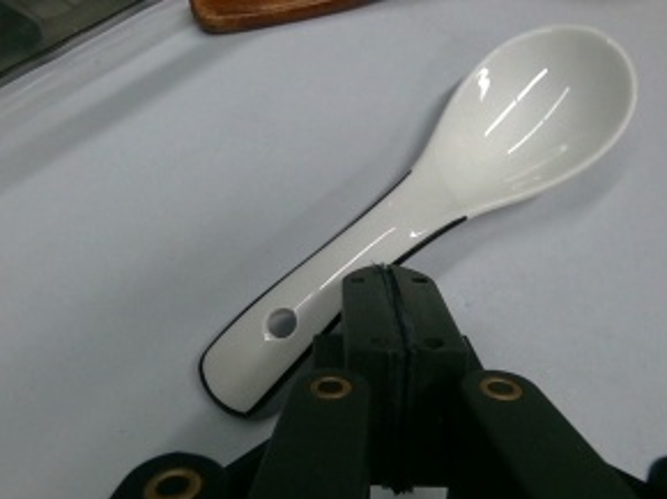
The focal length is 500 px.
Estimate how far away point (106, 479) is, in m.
0.099
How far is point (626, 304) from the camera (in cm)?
12.6
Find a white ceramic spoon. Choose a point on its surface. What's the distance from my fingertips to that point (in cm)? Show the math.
Where the fingertips would meet: pixel (382, 309), depth ≈ 11.4 cm
White ceramic spoon: pixel (497, 127), depth ≈ 13.1 cm
Ahead = object depth - fingertip depth = 13.1 - 11.4 = 1.7 cm
Right of the fingertips ≈ 3.2 cm
Down from the fingertips ≈ -4.7 cm
Total distance = √(ahead² + right² + down²) = √(1.7² + 3.2² + (-4.7)²) = 5.9 cm
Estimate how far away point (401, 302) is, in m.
0.087
